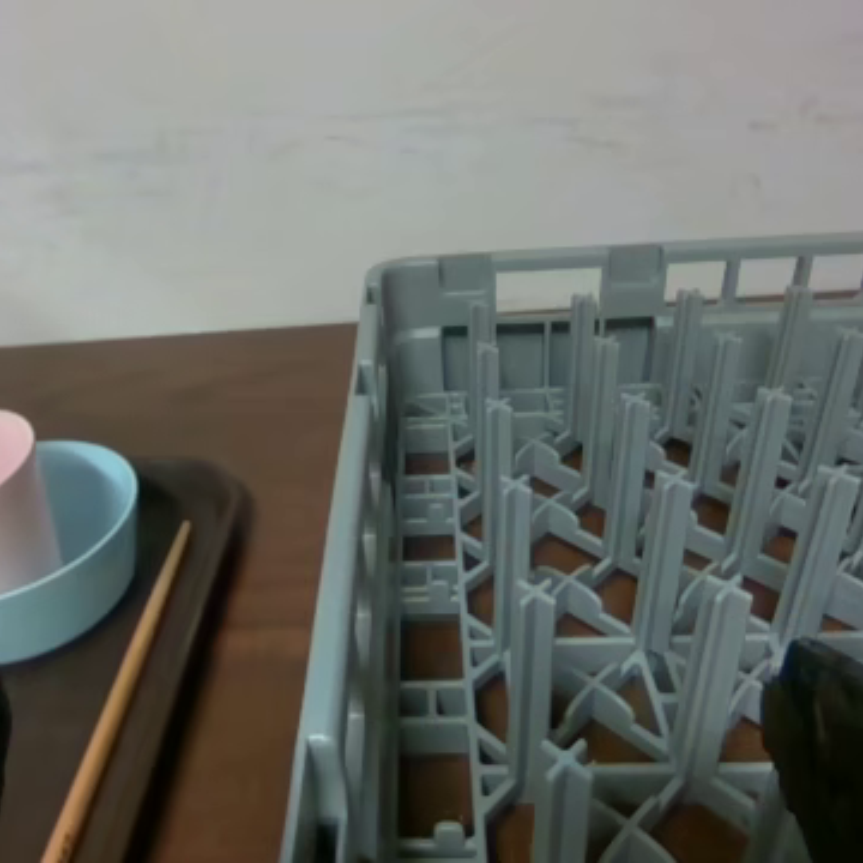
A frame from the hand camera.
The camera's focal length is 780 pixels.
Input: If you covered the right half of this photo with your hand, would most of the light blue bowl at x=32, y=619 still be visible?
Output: Yes
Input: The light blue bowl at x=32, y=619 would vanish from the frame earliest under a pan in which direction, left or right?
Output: Right
